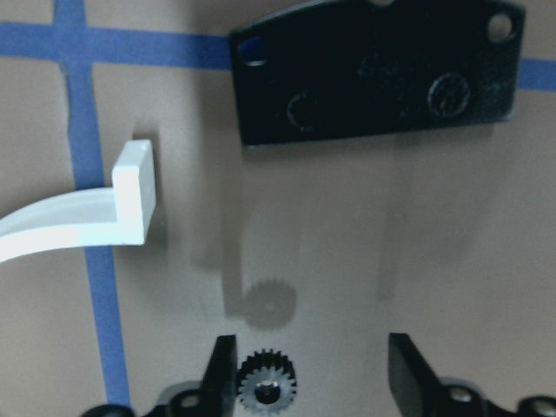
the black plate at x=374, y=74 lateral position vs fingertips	Right by 16mm.
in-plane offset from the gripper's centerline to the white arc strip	Left by 71mm, up by 60mm.
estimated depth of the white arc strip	123mm.
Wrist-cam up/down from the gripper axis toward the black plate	Up.
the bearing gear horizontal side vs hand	Left.
